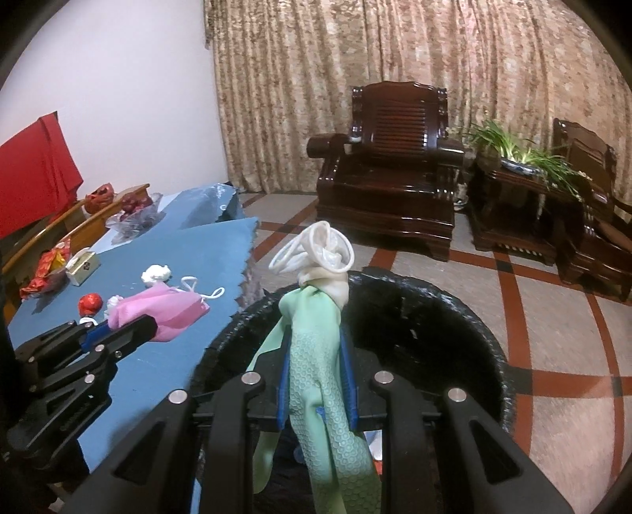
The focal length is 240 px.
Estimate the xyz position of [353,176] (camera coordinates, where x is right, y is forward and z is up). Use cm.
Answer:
(22.2, 138.1, 56.1)

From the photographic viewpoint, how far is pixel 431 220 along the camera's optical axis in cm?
112.9

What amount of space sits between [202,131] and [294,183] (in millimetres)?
1166

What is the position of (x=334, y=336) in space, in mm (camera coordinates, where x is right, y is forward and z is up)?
(8, 108, -30)

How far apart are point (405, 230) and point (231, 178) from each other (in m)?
2.173

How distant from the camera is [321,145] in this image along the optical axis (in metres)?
1.195

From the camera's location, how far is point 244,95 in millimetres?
1926

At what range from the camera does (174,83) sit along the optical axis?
1.511 m

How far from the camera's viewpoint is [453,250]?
1.257m

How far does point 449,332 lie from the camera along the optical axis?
0.861ft

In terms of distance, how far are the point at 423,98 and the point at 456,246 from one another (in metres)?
1.062

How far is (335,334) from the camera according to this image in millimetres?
110

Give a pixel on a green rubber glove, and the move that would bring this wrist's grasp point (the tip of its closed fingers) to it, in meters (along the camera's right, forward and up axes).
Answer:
(316,347), offset (-0.001, -0.031, 0.004)

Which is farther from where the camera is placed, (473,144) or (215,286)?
(473,144)

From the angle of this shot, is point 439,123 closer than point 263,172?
Yes

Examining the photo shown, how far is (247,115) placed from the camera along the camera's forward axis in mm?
2057

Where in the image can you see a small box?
[82,265]

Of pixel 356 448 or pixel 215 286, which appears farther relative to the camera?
pixel 215 286

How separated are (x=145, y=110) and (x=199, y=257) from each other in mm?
2023
